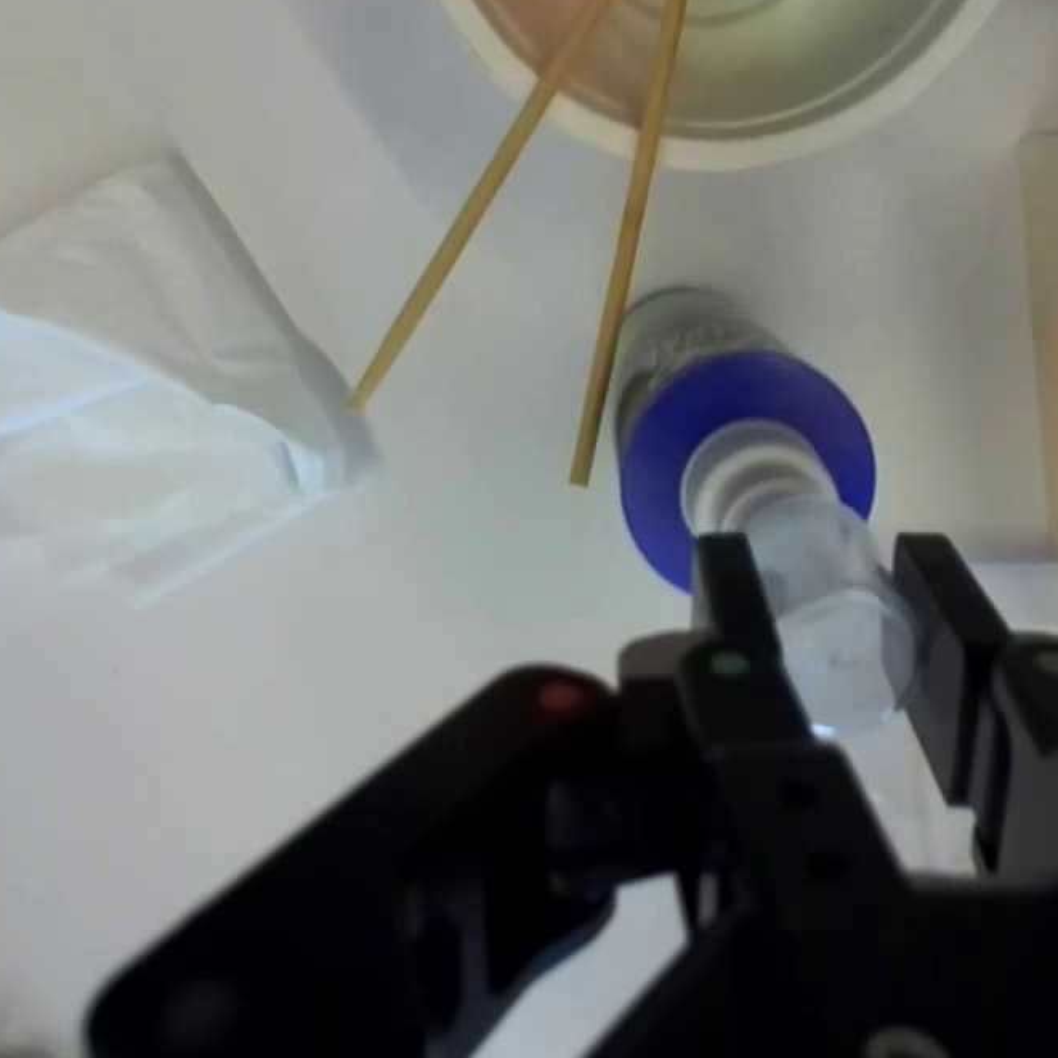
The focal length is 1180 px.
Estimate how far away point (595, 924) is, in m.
0.12
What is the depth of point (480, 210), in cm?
28.1
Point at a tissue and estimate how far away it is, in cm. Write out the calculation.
Location: (122, 427)
Opposite edges: (11, 235), (193, 576)
Size in pixels = √((193 − 11)² + (576 − 235)²) = 387 px
Actual size ≈ 11.5 cm
Distance = focal length × actual size ÷ size in pixels = 1180 × 11.5 ÷ 387 = 35.1 cm
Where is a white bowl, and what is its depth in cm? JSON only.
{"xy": [821, 42], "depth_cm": 32.5}
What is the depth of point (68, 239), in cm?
32.7
